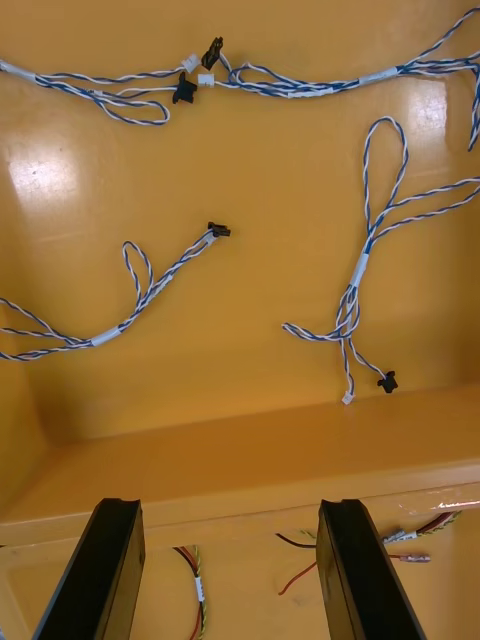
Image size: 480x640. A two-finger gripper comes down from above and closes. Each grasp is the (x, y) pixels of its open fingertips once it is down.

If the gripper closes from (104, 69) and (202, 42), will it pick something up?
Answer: No

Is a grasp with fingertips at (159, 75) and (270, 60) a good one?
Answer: Yes

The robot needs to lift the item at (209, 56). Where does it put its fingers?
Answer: [[193, 37], [234, 84]]

